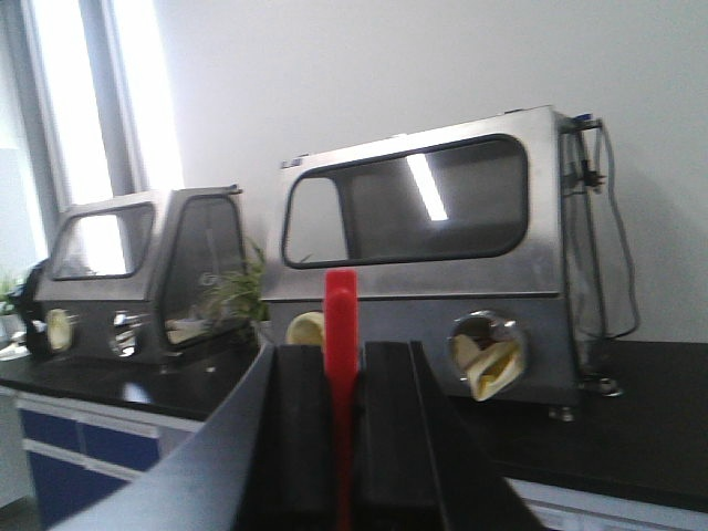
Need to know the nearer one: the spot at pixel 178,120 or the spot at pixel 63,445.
The spot at pixel 63,445.
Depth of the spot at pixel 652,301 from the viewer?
1.35 m.
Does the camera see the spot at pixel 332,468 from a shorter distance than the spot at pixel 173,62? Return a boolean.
True
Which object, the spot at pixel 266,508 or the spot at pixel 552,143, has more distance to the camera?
The spot at pixel 552,143.
